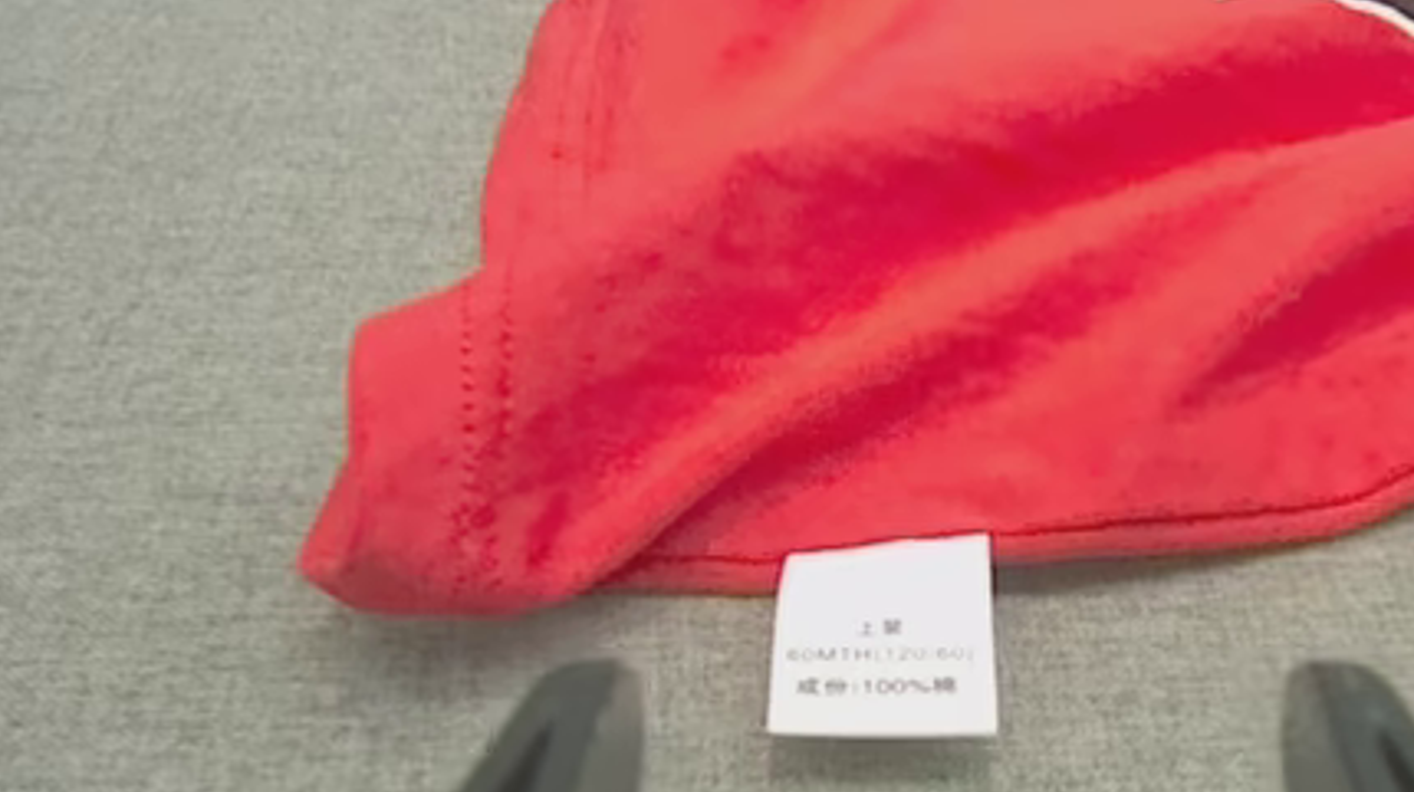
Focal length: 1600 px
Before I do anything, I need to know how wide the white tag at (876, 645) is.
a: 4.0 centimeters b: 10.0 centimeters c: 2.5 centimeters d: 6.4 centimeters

c

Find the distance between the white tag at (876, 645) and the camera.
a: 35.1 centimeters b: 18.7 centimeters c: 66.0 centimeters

b

